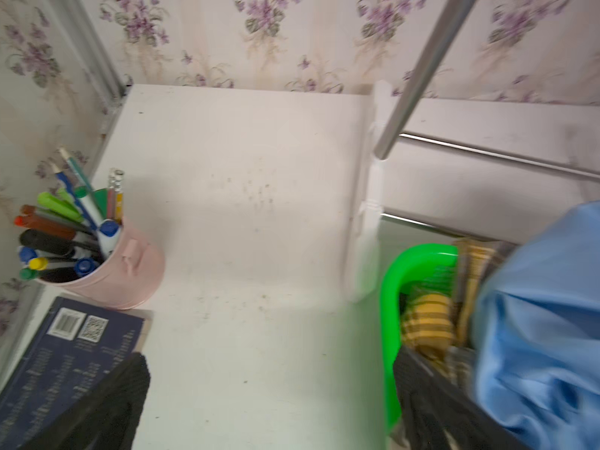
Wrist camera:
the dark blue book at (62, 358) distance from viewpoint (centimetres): 26.1
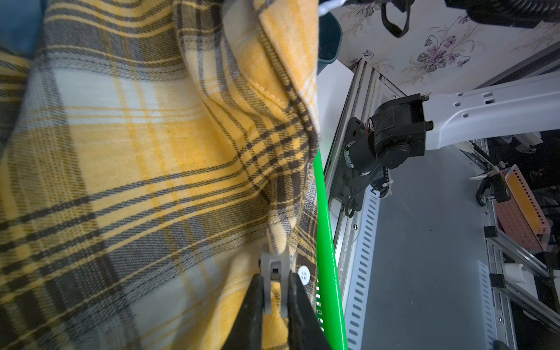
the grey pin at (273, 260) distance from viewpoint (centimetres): 9.2
